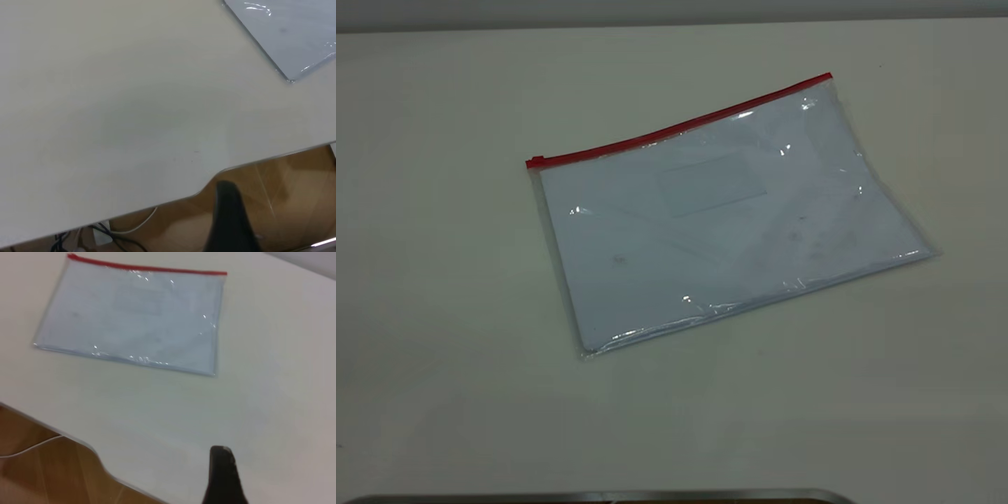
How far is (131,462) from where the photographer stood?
45.6 cm

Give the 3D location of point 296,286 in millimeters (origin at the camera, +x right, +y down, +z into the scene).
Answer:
(275, -196, 673)

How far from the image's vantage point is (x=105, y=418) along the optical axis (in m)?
0.486

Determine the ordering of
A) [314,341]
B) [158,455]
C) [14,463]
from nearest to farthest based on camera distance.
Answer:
[158,455], [314,341], [14,463]

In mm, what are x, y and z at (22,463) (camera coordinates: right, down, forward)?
(-505, 293, 1141)

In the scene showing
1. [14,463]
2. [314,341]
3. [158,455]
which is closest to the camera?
[158,455]

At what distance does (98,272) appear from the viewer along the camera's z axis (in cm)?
64.1

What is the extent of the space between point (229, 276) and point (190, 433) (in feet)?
1.187

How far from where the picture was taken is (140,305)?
1.992ft

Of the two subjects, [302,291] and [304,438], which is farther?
[302,291]

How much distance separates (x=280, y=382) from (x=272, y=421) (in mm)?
78

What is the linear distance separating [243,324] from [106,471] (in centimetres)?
36.4

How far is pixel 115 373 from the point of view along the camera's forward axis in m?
0.528

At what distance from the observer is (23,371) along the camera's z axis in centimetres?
51.8

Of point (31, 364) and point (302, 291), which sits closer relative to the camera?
point (31, 364)

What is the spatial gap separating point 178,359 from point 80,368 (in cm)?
16.5

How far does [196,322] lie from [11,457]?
0.898 m

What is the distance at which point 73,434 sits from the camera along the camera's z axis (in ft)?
1.539

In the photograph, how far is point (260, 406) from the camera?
52.3 cm

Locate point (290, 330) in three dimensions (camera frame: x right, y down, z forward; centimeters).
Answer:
(23.9, -9.5, 61.0)

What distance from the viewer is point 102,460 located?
0.454 meters

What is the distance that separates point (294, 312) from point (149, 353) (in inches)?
12.11
